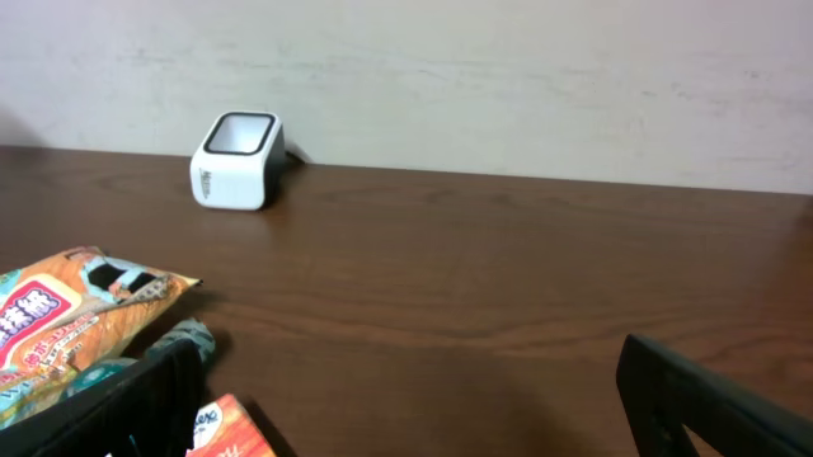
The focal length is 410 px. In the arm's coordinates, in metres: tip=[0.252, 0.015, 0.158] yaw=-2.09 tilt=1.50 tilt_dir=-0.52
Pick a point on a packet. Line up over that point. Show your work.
Packet: at (83, 298)
Going straight down, the gripper lands: below the picture
Error right in the picture ≈ -0.222 m
Error up in the picture ≈ 0.158 m
Picture right, in the arm's axes = (cos(yaw), sin(yaw)) = (cos(-2.09), sin(-2.09)) = (-0.496, -0.868)
Picture up, in the arm's axes = (-sin(yaw), cos(yaw)) = (0.868, -0.496)
Move = error right × picture right + error up × picture up = -0.222 × (-0.496, -0.868) + 0.158 × (0.868, -0.496) = (0.247, 0.114) m
Target = tip + move = (0.252, 0.015) + (0.247, 0.114) = (0.499, 0.129) m
Length of the move = √(0.247² + 0.114²) = 0.272 m
Lined up to begin with (within 0.02 m)? 0.272 ≥ 0.02, so no
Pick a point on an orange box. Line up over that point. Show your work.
Orange box: at (226, 433)
Going straight down, the gripper lands: below the picture
Error right in the picture ≈ -0.094 m
Error up in the picture ≈ 0.074 m
Picture right, in the arm's axes = (cos(yaw), sin(yaw)) = (cos(-2.09), sin(-2.09)) = (-0.496, -0.868)
Picture up, in the arm's axes = (-sin(yaw), cos(yaw)) = (0.868, -0.496)
Move = error right × picture right + error up × picture up = -0.094 × (-0.496, -0.868) + 0.074 × (0.868, -0.496) = (0.111, 0.045) m
Target = tip + move = (0.252, 0.015) + (0.111, 0.045) = (0.363, 0.060) m
Length of the move = √(0.111² + 0.045²) = 0.120 m
Lined up to begin with (within 0.02 m)? 0.120 ≥ 0.02, so no
